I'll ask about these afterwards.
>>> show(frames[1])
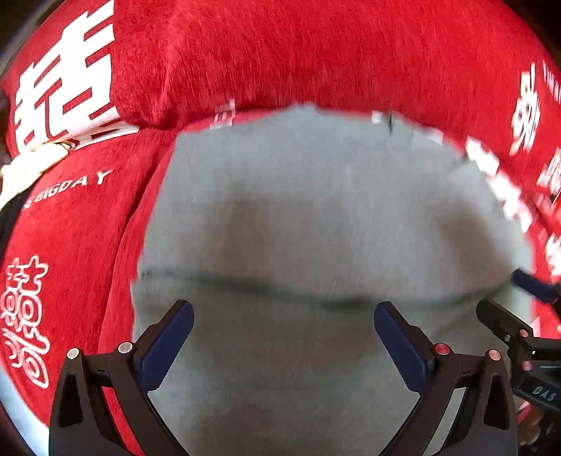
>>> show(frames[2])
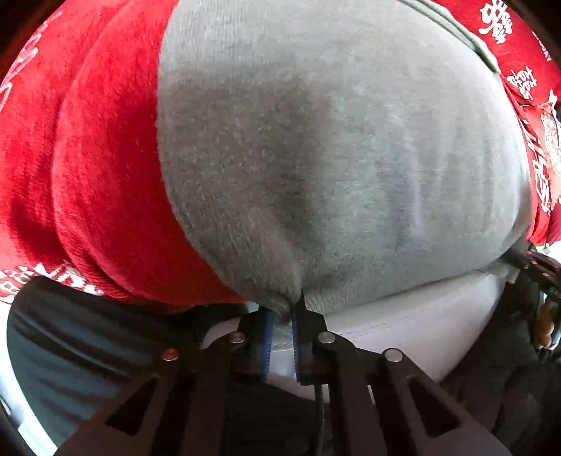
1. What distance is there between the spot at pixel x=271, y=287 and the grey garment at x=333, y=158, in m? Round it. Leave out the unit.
0.07
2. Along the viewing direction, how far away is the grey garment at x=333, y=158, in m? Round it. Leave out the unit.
0.09
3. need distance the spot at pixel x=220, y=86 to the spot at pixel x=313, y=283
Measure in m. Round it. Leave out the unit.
0.11
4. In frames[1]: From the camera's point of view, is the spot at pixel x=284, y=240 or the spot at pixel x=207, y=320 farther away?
spot at pixel x=284, y=240
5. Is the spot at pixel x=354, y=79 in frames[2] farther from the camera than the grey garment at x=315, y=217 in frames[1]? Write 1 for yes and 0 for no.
0
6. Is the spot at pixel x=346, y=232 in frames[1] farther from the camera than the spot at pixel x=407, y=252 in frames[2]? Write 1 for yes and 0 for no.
1
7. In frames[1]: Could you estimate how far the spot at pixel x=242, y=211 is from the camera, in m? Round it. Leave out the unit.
0.17
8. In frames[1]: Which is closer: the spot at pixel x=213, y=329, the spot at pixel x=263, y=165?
spot at pixel x=213, y=329
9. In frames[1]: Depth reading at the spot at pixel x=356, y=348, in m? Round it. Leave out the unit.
0.12
